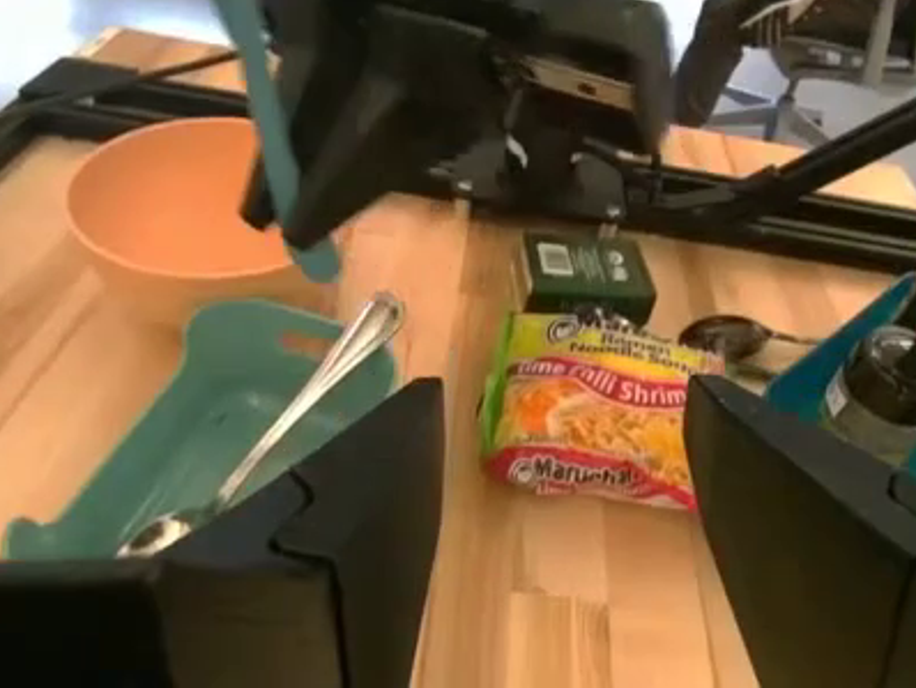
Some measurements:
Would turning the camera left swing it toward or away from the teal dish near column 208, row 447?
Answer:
Toward.
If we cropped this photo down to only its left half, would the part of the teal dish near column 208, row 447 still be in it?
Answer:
Yes.
